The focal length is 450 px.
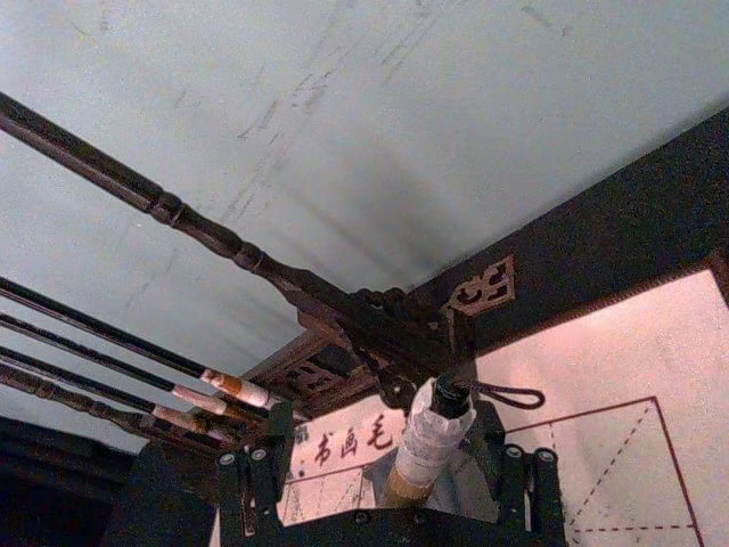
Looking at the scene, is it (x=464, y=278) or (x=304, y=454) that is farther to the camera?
(x=304, y=454)

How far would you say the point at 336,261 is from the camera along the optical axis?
38.4 cm

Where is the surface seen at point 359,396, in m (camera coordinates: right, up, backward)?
(-0.002, -0.100, -0.369)

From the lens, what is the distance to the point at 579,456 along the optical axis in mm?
208

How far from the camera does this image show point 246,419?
0.325 metres

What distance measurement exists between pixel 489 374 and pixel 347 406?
0.471 feet

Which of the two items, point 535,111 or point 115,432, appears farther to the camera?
point 115,432

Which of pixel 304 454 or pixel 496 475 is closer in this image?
pixel 496 475

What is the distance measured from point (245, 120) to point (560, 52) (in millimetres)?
186

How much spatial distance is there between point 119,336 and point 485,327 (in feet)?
0.735

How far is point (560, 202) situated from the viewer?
30.6 centimetres

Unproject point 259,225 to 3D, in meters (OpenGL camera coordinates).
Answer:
(-0.082, 0.039, -0.358)

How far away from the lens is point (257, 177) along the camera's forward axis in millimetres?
320

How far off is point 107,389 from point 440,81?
0.967 ft

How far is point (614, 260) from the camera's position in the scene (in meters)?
0.244

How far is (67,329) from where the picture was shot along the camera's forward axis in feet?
1.785

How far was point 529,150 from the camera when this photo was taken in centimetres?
27.9

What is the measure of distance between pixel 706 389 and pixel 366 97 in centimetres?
22.0

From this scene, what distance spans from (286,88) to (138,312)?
1.110ft

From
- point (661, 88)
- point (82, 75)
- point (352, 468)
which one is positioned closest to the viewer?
point (661, 88)

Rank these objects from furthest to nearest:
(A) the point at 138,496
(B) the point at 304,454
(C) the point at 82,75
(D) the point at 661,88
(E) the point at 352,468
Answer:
(A) the point at 138,496 > (B) the point at 304,454 > (E) the point at 352,468 > (C) the point at 82,75 > (D) the point at 661,88

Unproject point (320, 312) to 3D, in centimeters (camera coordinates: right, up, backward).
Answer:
(-2.1, -2.0, -22.6)

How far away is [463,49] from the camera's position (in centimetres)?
23.6
